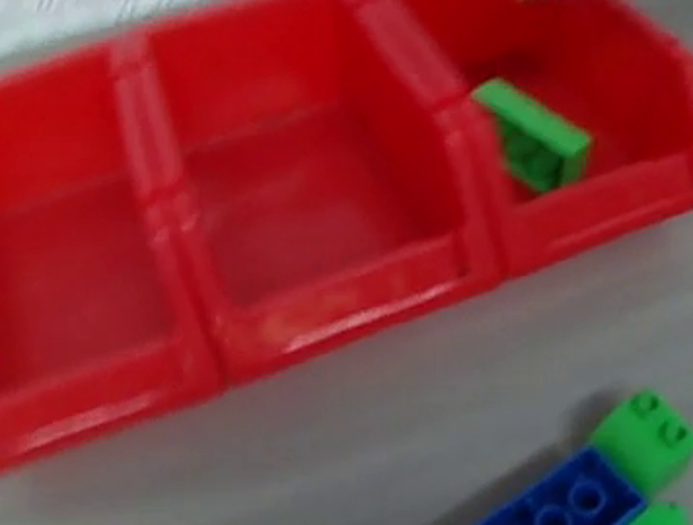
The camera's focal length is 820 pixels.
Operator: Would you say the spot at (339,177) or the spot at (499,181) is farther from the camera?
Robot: The spot at (339,177) is the farther one.
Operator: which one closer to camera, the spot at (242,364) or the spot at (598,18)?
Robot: The spot at (242,364) is nearer.
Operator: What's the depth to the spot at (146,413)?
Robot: I'd estimate 30.8 cm.
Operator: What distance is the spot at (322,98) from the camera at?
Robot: About 44.3 cm.
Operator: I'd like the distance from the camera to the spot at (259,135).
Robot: Looks like 43.9 cm.
